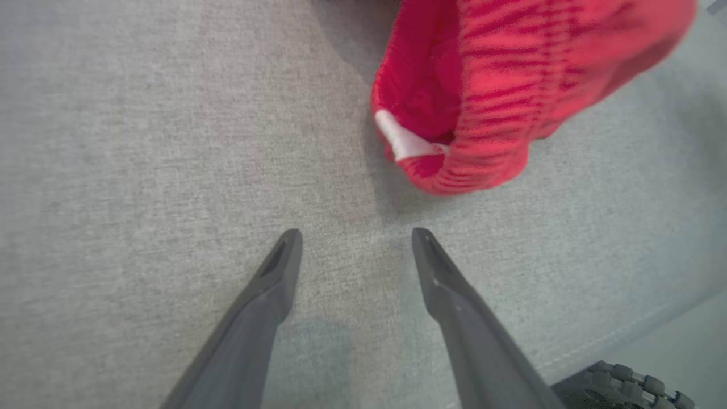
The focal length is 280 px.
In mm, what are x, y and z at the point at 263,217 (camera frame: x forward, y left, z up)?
(100, 35, -7)

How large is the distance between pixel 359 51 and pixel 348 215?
0.08m

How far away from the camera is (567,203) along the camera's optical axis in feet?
0.47

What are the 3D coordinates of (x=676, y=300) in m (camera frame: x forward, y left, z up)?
(0.150, -0.178, -0.057)

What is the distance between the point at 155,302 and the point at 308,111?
85mm

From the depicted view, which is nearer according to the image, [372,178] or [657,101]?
[372,178]

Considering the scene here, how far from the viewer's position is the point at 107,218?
8.7cm

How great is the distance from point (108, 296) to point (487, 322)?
10.6 cm

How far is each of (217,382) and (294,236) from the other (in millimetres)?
46

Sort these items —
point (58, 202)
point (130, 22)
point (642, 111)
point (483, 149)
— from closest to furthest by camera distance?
point (483, 149) < point (58, 202) < point (130, 22) < point (642, 111)

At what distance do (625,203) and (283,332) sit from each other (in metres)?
0.19

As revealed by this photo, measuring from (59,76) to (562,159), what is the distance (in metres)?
0.23

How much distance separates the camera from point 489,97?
0.181 ft

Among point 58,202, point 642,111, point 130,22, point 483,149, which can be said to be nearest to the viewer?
point 483,149

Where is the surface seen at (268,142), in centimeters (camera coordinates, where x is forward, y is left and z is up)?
(10.8, 3.6, 2.2)

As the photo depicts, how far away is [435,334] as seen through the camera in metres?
0.11

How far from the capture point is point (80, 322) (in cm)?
7.8

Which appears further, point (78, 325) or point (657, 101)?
point (657, 101)

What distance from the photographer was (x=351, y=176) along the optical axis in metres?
0.11

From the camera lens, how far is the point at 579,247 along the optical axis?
0.14 m

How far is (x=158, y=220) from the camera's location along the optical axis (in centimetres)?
9.1

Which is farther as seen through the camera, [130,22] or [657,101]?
[657,101]

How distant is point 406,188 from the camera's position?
0.12 meters
